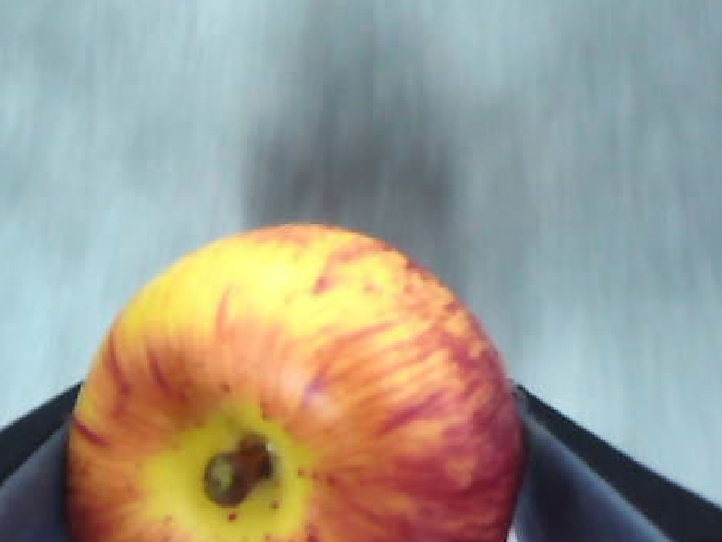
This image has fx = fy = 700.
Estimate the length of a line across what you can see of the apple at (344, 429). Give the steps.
Actual span ≈ 6.4 cm
Endpoints: (71, 429), (520, 429)
Span in pixels = 520 − 71 = 449 px
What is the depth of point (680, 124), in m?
0.154
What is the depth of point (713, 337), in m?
0.156
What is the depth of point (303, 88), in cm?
17.2
